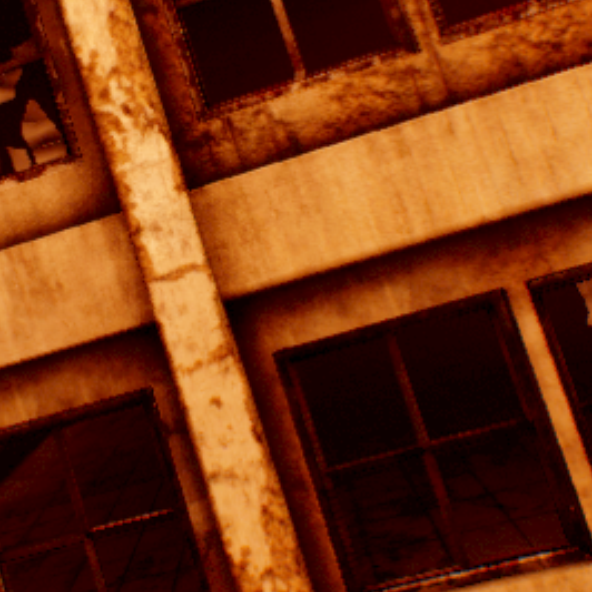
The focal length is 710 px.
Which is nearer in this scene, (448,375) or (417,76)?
(417,76)

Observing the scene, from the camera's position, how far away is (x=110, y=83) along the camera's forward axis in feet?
13.1

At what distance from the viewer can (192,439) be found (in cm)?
425

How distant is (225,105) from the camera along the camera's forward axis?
4.32 meters

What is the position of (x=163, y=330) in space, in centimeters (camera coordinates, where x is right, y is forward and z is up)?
(-79, 417, -19)

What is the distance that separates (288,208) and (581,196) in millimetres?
1645

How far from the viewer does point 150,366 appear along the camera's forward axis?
4.39 meters

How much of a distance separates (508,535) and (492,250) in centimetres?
264

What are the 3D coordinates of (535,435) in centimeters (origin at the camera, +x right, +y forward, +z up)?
(130, 462, -74)

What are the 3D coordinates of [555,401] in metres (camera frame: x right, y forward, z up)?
(1.39, 4.51, -0.54)

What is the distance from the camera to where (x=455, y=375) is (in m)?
10.6

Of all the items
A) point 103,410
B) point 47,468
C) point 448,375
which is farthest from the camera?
point 47,468

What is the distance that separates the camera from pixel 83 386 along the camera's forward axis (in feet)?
14.4

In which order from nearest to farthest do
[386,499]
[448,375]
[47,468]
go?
[386,499]
[448,375]
[47,468]

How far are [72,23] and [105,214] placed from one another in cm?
119

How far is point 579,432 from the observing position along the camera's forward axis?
460 centimetres

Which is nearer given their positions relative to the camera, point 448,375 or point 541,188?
point 541,188

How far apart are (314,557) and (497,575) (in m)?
1.02

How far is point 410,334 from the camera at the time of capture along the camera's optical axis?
12.1 meters

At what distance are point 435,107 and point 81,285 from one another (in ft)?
7.72

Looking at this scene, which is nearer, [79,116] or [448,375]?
[79,116]

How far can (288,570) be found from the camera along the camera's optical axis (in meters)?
4.35

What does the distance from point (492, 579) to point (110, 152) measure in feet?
10.7
